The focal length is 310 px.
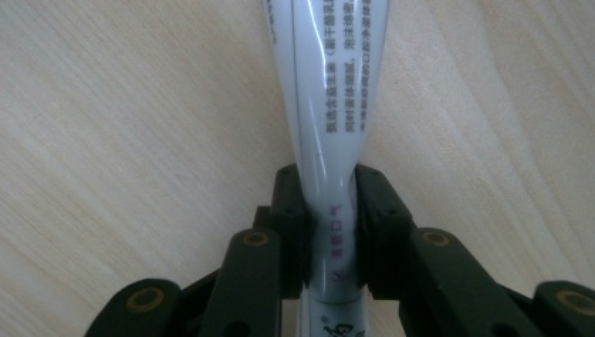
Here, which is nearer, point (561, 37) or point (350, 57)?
point (350, 57)

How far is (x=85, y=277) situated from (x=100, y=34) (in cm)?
9.2

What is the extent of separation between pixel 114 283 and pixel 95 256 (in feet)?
0.044

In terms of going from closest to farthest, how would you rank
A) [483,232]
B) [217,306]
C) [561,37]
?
[217,306]
[561,37]
[483,232]

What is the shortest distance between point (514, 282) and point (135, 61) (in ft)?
0.536

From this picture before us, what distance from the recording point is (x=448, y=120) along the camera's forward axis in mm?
104

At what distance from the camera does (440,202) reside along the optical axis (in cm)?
11.3

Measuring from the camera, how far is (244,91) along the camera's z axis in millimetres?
101

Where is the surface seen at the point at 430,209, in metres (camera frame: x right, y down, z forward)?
(0.049, 0.015, 0.114)

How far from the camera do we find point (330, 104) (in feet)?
0.239

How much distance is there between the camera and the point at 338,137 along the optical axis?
0.247 feet

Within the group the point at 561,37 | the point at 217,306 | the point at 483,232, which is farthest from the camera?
the point at 483,232

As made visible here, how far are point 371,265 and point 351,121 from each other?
0.036 meters

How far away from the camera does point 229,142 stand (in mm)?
106

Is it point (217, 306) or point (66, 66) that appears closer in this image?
point (217, 306)

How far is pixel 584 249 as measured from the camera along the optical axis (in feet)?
0.393

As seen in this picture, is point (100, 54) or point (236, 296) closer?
point (236, 296)

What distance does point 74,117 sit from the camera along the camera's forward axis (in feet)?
0.339

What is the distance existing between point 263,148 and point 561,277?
5.10 inches

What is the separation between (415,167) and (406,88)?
28mm

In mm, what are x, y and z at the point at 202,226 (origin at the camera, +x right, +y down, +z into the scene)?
(-36, 22, 116)

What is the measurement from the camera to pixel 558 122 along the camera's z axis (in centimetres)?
10.5

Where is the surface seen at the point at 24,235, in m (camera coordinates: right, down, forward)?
(-0.104, 0.025, 0.117)
